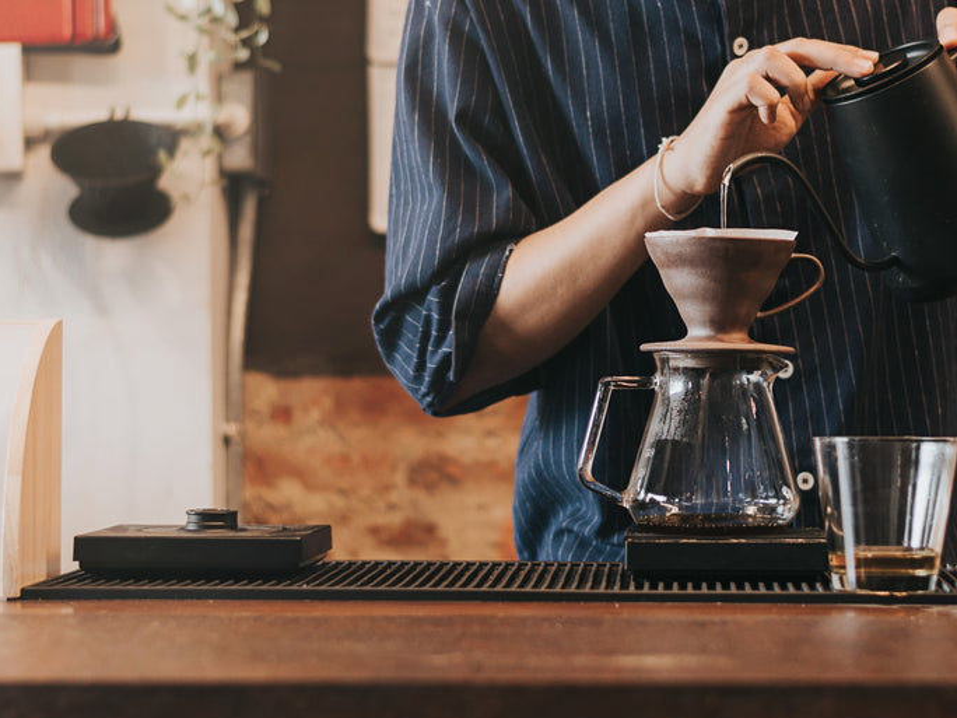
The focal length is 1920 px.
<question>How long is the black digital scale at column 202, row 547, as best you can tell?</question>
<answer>about 0.17 meters</answer>
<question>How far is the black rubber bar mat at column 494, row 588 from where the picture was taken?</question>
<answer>about 1.20 meters</answer>
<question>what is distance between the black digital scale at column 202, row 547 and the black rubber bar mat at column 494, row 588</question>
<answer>about 0.20 meters</answer>
